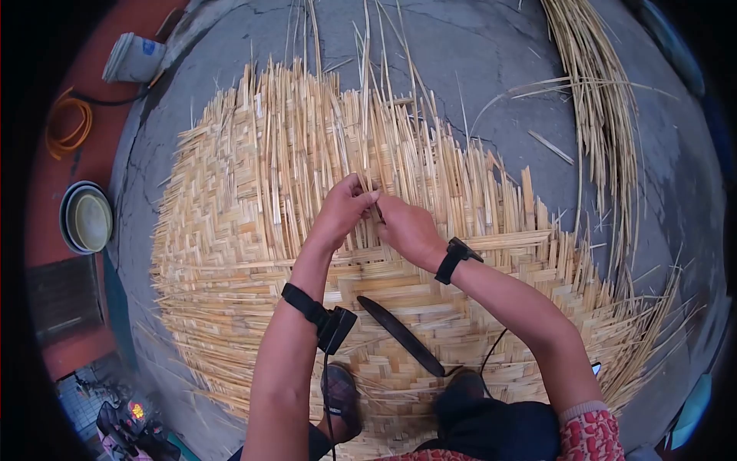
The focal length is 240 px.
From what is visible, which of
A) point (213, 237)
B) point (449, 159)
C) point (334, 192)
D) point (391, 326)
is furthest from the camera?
point (213, 237)

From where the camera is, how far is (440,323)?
44.8cm

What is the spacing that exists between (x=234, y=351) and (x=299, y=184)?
538 millimetres

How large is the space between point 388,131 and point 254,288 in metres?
0.474

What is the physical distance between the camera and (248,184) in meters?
0.507

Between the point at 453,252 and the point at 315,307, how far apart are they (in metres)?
0.205

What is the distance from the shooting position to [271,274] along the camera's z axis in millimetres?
493

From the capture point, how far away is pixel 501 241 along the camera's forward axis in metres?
0.397

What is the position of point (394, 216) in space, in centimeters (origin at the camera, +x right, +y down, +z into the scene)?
(1.5, -4.1, 35.9)

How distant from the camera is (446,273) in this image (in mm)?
325

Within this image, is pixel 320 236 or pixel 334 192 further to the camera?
pixel 334 192

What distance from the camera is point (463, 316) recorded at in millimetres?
441

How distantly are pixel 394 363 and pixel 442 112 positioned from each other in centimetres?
54.8

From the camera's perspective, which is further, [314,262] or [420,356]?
[420,356]

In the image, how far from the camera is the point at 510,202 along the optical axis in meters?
0.388

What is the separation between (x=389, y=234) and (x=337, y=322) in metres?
0.157

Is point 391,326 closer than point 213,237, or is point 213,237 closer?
point 391,326

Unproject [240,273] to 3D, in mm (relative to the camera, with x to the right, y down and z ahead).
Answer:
(-378, 81, 539)

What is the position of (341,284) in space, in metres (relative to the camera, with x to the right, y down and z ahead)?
(-0.087, 0.084, 0.471)

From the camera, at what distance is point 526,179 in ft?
1.223

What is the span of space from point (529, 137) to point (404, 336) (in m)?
0.498

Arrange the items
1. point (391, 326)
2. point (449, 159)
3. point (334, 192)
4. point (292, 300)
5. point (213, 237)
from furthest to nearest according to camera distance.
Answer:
point (213, 237)
point (391, 326)
point (449, 159)
point (334, 192)
point (292, 300)

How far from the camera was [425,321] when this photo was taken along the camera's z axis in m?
0.455
